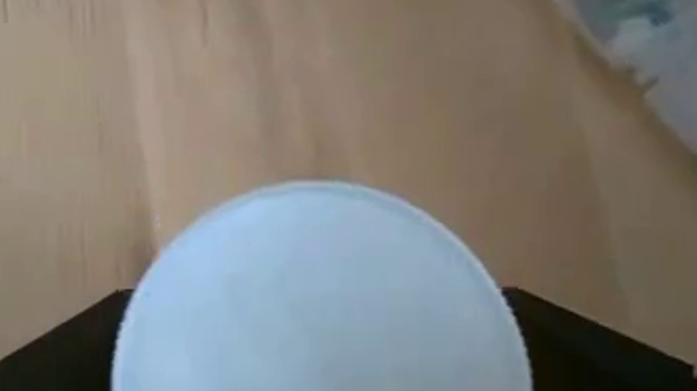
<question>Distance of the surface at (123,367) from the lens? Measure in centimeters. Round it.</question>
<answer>The camera is 7 cm from the surface at (123,367).</answer>
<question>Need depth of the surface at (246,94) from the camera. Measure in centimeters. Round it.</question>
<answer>It's 15 cm away.</answer>
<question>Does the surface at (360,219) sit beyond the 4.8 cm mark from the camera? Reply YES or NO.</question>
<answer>YES</answer>
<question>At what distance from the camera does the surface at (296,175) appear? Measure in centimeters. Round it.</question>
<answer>The depth is 14 cm.</answer>
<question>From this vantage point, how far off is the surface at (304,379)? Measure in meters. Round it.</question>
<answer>Somewhere near 0.07 m.</answer>
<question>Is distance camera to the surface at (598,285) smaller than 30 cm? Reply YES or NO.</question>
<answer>YES</answer>
